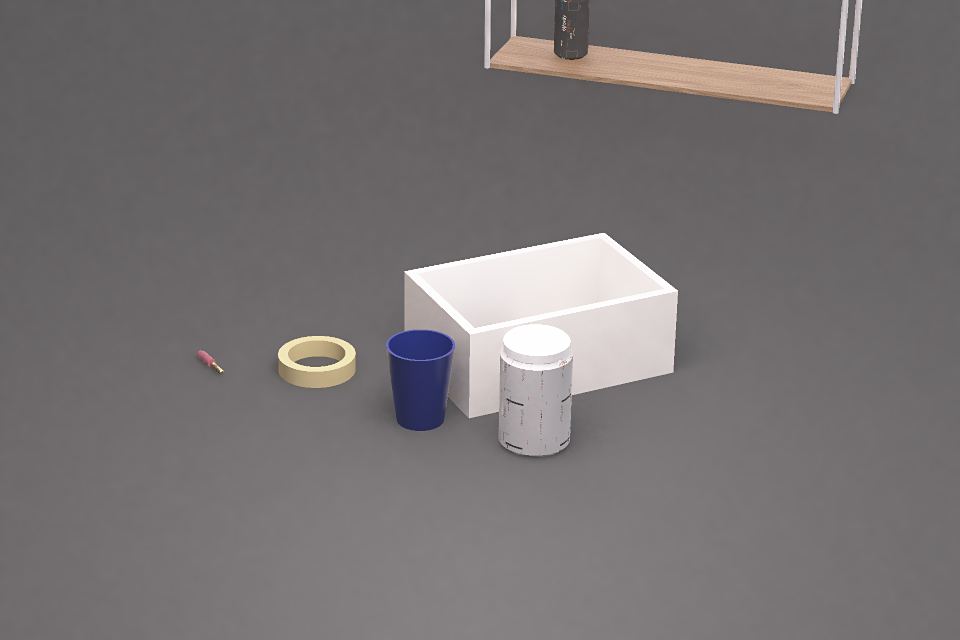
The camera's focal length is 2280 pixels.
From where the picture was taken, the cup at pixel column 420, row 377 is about 9.3 feet away.
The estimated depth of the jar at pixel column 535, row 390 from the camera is 9.1 feet.
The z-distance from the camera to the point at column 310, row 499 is 8.9 feet.
